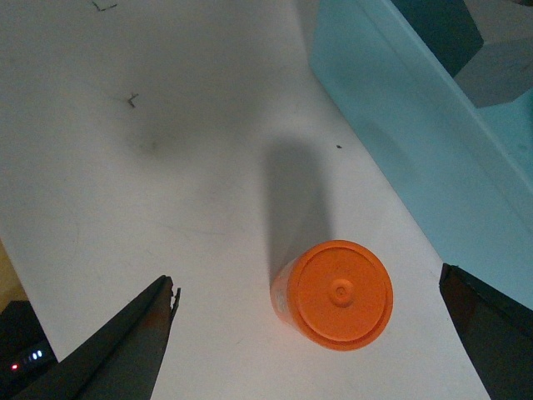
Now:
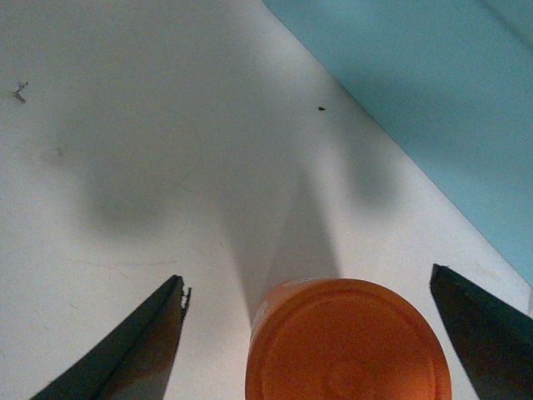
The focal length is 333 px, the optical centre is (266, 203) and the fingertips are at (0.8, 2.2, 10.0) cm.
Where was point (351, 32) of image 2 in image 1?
[368, 102]
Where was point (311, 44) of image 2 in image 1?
[339, 102]
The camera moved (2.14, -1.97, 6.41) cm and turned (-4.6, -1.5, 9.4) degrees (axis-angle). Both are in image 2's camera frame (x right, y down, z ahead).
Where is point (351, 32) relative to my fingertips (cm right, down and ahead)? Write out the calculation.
Same point in image 1: (368, 102)
Lens distortion: small
Without the rotation = (368, 102) rotated by (4.6, 1.5, -9.4) degrees = (360, 54)
Shift in y = 54 - 32 = 22 px
Pixels from centre = 54 - 203 = -149 px
Depth = (focal length * move down - pixels from centre * move ahead) / shift = (333 * (-1.97) - (-149) * 6.41) / 22 = (-656.01 - (-955.09)) / 22 = 299.08 / 22 = 13.6 cm
Right of the camera = (x - centre x) * depth / focal length = (351 - 266) * 13.6 / 333 = 3.5 cm
Down from the camera = (y - centre y) * depth / focal length = (32 - 203) * 13.6 / 333 = -7.0 cm
From the fingertips = (right, down, depth) - fingertips = (3.5, -7.0, 13.6) - (0.8, 2.2, 10.0) = (2.7, -9.2, 3.6) cm
Between the fingers? no
